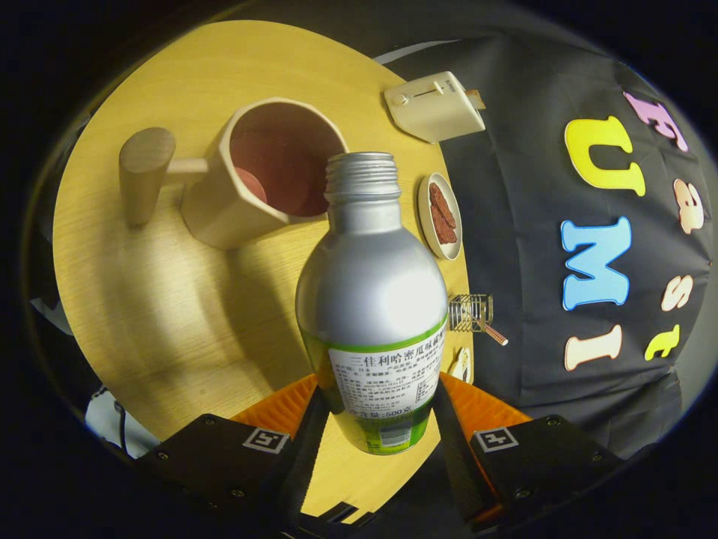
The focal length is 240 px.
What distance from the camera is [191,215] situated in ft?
0.46

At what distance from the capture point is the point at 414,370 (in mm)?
86

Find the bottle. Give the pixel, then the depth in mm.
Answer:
[372,299], 76 mm

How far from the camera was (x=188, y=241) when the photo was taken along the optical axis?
0.16 meters

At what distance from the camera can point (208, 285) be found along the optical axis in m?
0.17

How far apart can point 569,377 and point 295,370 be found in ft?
3.33

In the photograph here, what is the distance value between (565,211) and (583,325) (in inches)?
18.06

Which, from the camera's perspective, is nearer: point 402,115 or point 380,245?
point 380,245

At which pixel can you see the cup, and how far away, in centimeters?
[252, 177], 18.7 centimeters

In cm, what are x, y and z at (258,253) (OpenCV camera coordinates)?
(-8.9, -1.7, 20.3)

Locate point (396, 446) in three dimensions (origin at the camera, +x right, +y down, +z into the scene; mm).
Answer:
(19, 122, 110)

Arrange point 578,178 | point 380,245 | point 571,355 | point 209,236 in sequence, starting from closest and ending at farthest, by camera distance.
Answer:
point 380,245 → point 209,236 → point 578,178 → point 571,355

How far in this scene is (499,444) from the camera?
0.05 metres

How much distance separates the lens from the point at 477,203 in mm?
724

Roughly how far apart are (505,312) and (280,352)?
797 mm

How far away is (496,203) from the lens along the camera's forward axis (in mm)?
688

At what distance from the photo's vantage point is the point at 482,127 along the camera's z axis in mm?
422

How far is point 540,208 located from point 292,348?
813 millimetres

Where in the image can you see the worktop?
(146, 299)

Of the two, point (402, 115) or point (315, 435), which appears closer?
point (315, 435)
